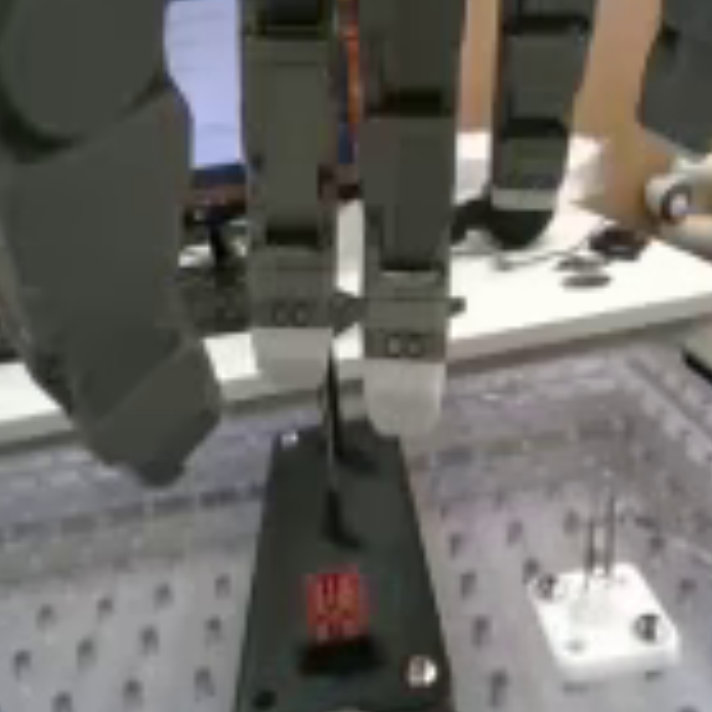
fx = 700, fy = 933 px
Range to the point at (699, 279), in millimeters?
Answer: 769mm.
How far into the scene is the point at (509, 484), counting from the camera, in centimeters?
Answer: 32.3cm.
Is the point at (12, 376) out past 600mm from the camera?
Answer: Yes.
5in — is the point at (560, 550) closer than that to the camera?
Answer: No.
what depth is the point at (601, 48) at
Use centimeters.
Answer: 244.5cm.
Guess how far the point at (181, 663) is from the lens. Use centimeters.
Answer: 25.3cm.
